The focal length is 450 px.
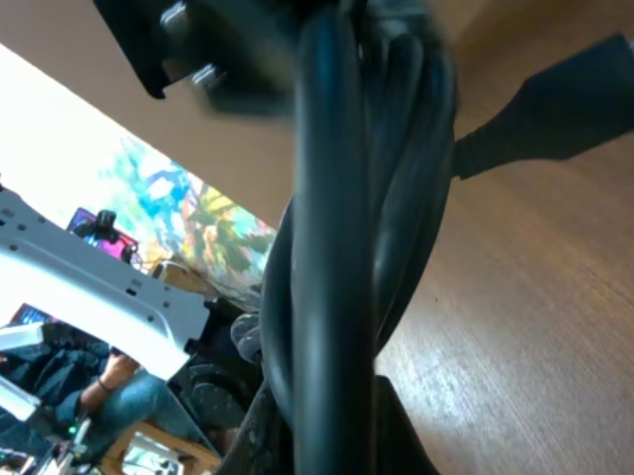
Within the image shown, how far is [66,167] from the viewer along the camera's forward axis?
2253 millimetres

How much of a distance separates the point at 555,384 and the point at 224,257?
2466 millimetres

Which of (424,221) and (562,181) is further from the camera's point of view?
(562,181)

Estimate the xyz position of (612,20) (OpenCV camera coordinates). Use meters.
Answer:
(0.317, -0.233, 0.465)

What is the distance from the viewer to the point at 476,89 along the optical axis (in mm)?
644

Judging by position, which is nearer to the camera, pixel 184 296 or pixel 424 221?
pixel 424 221

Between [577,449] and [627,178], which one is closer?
[577,449]

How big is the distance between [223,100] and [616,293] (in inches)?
10.86

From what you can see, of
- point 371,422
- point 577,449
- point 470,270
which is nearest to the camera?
point 371,422

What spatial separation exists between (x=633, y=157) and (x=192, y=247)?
244.7 cm

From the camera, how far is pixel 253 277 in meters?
2.745

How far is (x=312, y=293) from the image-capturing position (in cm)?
6.2

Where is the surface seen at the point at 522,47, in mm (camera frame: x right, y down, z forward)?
(280, -259, 599)

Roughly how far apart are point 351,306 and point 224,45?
11.1 centimetres

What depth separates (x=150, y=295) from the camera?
1.253 ft

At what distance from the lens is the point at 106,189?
234.6cm

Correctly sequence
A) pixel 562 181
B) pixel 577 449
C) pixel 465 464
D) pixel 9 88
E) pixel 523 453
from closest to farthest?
1. pixel 577 449
2. pixel 523 453
3. pixel 465 464
4. pixel 562 181
5. pixel 9 88

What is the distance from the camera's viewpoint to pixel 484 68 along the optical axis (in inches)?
26.08

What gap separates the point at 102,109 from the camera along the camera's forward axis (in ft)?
2.626

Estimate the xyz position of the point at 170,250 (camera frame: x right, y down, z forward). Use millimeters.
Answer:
(-817, 74, 2570)

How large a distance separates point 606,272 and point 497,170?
0.206 m

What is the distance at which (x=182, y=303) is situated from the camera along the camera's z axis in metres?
0.396

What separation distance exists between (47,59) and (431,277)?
706 mm
